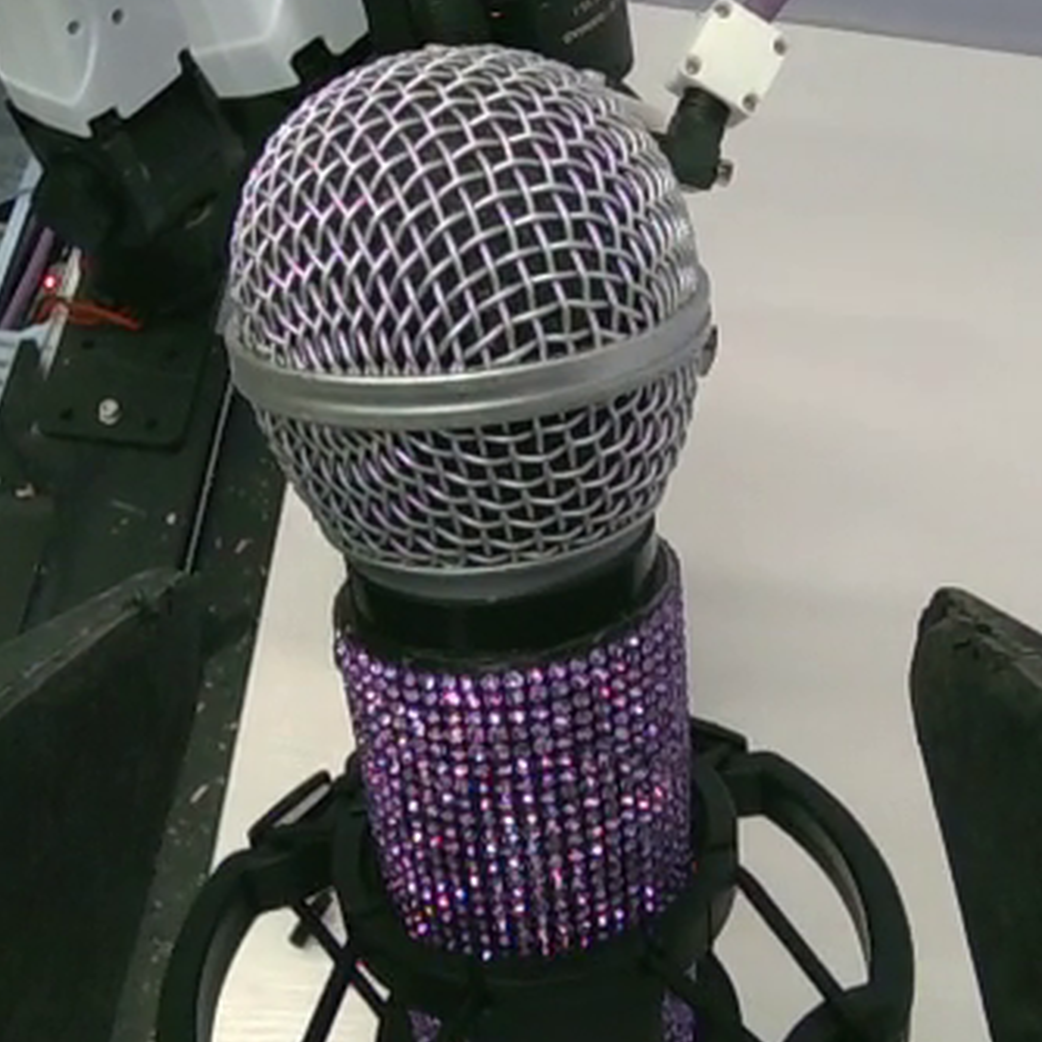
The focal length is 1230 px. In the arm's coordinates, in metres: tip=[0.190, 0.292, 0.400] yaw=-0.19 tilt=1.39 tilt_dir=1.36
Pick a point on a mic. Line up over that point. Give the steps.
Mic: pixel (475, 338)
Where the gripper would land: (550, 607)
Error right in the image ≈ -0.011 m
Error up in the image ≈ 0.005 m
Image right, in the arm's axes = (cos(yaw), sin(yaw)) = (cos(-0.19), sin(-0.19)) = (0.982, -0.189)
Image up, in the arm's axes = (-sin(yaw), cos(yaw)) = (0.189, 0.982)
Move = error right × image right + error up × image up = -0.011 × (0.982, -0.189) + 0.005 × (0.189, 0.982) = (-0.010, 0.007) m
Goal = tip + move = (0.190, 0.292) + (-0.010, 0.007) = (0.180, 0.299) m
Distance to move = √((-0.010)² + 0.007²) = 0.012 m
Lined up before moving (within 0.02 m)? 0.012 < 0.02, so yes
